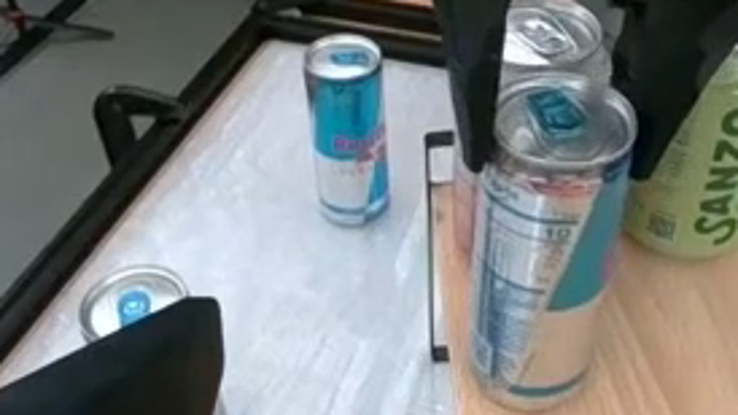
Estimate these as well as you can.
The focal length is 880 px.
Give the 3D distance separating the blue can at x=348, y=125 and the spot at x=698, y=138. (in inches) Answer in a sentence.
The direct distance between the blue can at x=348, y=125 and the spot at x=698, y=138 works out to 11.0 inches.
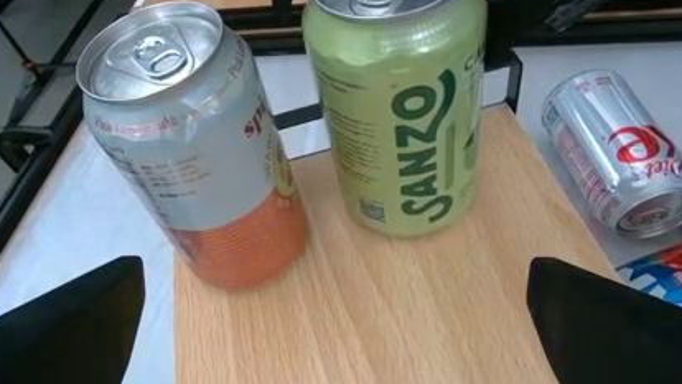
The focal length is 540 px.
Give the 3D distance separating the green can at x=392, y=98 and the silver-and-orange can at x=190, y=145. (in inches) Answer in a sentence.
The direct distance between the green can at x=392, y=98 and the silver-and-orange can at x=190, y=145 works out to 2.8 inches.
